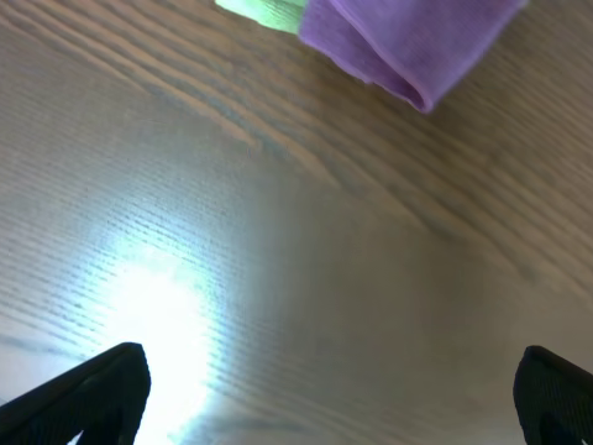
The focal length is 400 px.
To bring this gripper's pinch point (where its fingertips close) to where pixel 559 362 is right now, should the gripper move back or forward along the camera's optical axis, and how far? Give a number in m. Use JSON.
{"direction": "back", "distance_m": 0.018}

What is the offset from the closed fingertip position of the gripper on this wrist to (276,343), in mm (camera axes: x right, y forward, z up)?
(-21, 207, -56)

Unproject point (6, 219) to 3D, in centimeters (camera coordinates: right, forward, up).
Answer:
(-18.6, 27.1, 0.2)

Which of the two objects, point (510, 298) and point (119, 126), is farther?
point (510, 298)

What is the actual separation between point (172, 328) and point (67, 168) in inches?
5.01

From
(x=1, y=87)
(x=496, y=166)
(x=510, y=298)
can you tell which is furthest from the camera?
(x=510, y=298)

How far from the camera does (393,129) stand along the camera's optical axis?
27.8cm

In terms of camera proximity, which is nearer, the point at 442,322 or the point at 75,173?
the point at 75,173

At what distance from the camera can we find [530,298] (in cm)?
31.3

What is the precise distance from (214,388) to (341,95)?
0.233 meters

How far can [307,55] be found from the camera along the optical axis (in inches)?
10.44

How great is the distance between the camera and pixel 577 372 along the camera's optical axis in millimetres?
73

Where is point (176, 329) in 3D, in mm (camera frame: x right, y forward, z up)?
(-86, 294, -77)

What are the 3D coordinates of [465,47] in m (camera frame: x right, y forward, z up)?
(0.090, 0.206, 0.093)

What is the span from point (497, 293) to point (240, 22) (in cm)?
27.4

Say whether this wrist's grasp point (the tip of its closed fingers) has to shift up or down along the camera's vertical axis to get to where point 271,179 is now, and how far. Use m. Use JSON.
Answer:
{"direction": "up", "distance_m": 0.063}

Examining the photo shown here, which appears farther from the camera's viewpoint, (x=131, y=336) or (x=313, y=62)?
(x=131, y=336)

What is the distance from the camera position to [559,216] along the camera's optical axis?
30.1 centimetres

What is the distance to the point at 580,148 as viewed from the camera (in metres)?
0.291

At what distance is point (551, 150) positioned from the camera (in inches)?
11.41

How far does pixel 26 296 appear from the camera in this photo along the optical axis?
0.282 meters

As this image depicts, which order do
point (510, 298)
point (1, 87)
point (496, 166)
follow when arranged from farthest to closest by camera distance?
point (510, 298), point (496, 166), point (1, 87)

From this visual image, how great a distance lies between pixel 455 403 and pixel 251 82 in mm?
299

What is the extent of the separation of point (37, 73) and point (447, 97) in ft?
0.873

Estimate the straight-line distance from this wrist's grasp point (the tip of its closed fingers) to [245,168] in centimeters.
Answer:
19.9

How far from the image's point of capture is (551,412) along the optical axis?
77 mm

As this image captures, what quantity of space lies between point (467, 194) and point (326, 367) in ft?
0.559
